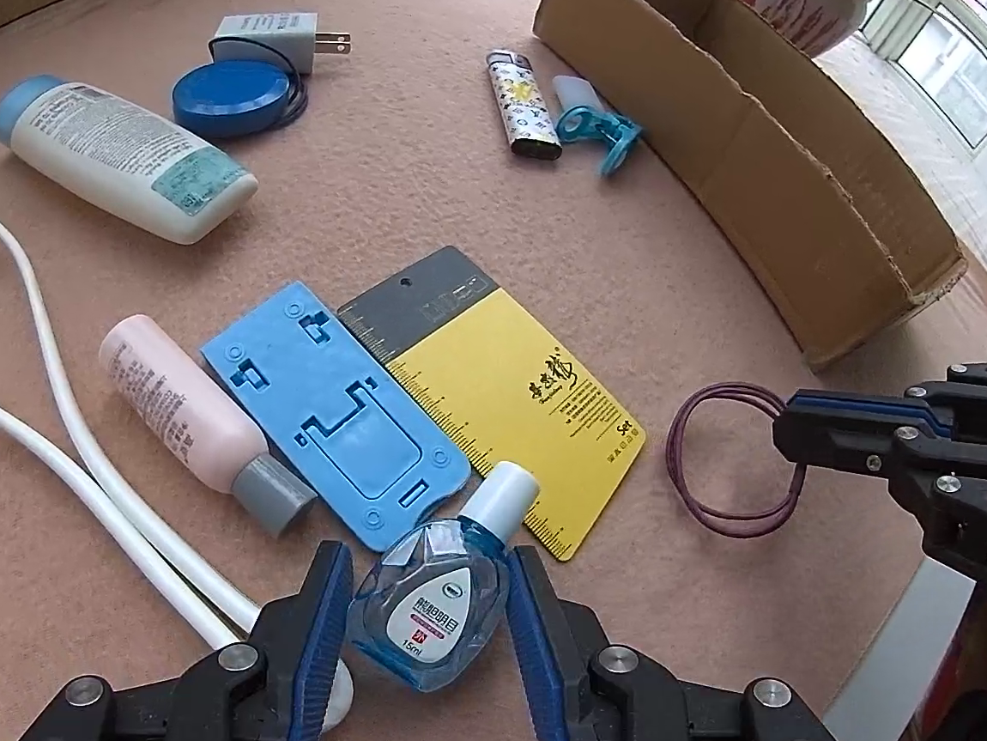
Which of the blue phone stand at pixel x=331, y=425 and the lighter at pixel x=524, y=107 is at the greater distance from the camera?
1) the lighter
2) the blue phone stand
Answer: 1
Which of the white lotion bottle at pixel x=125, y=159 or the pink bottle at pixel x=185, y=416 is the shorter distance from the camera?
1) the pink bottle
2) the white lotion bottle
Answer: 1
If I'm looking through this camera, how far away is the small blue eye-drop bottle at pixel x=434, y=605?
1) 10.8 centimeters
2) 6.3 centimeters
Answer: 1
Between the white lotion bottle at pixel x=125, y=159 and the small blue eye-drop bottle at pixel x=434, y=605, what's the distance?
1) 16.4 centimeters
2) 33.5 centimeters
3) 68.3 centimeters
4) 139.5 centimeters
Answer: 1
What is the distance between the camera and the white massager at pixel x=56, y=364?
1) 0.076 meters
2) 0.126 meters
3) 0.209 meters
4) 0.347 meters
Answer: 2
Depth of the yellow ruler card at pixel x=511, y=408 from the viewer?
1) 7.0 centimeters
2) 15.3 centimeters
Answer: 2
